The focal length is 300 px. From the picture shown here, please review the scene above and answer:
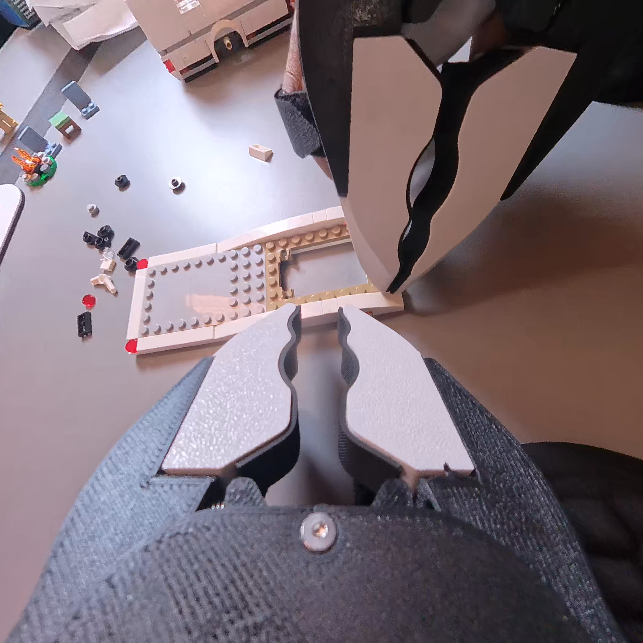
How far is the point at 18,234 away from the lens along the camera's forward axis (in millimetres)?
248

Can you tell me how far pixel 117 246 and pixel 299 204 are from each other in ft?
0.453

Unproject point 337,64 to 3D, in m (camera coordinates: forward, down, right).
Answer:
(0.081, -0.068, 0.004)

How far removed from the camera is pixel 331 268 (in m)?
0.172

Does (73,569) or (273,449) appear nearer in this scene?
(73,569)

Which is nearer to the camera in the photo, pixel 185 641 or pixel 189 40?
pixel 185 641

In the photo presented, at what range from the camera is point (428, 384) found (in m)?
0.085

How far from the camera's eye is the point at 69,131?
285 mm

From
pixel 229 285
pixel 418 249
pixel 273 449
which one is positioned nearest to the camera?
pixel 273 449

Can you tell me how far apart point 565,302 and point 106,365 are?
252mm

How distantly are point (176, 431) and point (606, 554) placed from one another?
0.133m

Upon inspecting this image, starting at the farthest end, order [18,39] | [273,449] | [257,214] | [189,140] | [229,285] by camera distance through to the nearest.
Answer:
[18,39] > [189,140] > [257,214] > [229,285] > [273,449]

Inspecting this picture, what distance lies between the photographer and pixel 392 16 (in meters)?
0.075

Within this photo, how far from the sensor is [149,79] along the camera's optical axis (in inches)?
11.29

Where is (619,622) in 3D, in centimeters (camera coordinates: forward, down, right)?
(8.5, 8.8, 8.7)

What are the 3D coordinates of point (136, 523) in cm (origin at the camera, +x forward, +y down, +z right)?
(5.3, 3.7, -3.4)

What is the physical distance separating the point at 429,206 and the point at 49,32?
560 mm

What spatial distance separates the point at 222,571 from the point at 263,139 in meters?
0.249

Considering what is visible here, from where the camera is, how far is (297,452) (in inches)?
3.08

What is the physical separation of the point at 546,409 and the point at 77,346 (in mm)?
264

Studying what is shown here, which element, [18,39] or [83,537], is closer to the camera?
[83,537]

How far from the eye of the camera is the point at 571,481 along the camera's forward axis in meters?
0.100

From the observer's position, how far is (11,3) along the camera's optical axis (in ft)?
1.217
